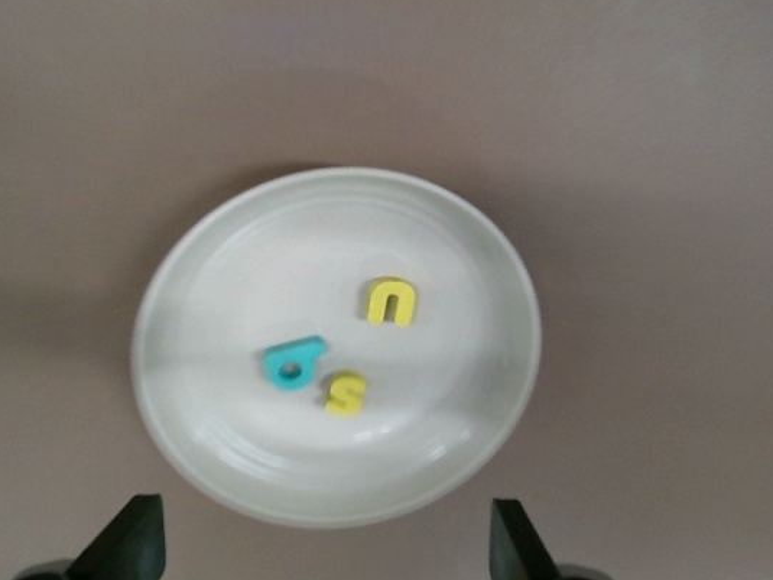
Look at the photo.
left/right distance from the fingertips to the beige plate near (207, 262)
(in centimetres)
left: 6.3
What forward advance puts the fingertips level with the beige plate (centimetres)?
10.3
Using the camera on my hand, how far up or down is the beige plate from where I point (centimetres)?
up: 6.9
